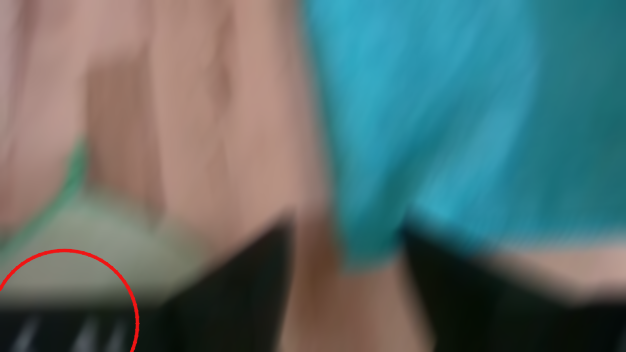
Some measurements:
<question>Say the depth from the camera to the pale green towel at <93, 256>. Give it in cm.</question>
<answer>15.1</answer>
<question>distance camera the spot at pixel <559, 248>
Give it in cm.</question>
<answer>11.6</answer>
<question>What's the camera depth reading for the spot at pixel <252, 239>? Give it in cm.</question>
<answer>8.6</answer>
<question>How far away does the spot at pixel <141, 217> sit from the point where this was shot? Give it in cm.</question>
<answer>14.8</answer>
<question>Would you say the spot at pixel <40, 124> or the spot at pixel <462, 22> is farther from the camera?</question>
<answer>spot at pixel <40, 124></answer>
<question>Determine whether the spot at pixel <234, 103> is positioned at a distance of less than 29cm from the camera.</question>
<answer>Yes</answer>
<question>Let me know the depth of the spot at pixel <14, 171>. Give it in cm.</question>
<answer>16.8</answer>
